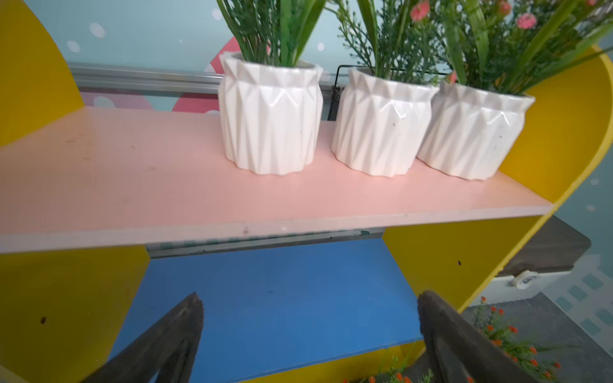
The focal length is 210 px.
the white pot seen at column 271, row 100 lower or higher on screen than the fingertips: higher
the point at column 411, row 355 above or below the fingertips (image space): below
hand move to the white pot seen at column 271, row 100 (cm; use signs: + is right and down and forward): [-2.8, -6.9, +10.9]
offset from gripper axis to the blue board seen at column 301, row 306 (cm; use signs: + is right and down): [-1.4, +25.0]
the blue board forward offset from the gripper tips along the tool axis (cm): 17.7
